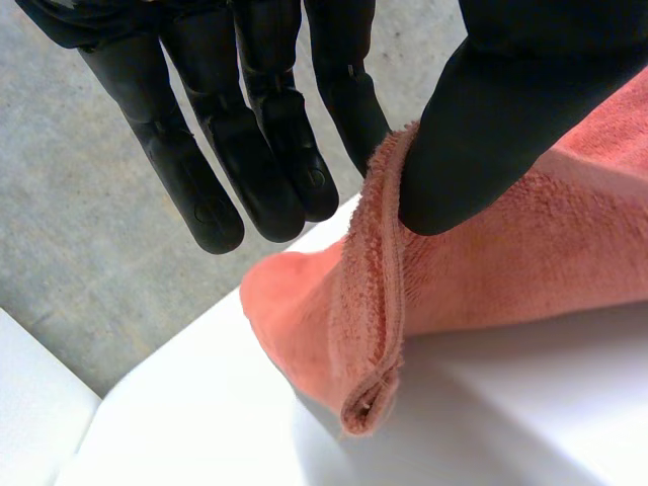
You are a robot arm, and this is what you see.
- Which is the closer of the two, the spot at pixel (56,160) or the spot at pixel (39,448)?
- The spot at pixel (39,448)
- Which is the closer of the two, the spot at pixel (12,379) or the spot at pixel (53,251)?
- The spot at pixel (12,379)
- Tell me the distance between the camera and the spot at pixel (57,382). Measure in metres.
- 0.506 m
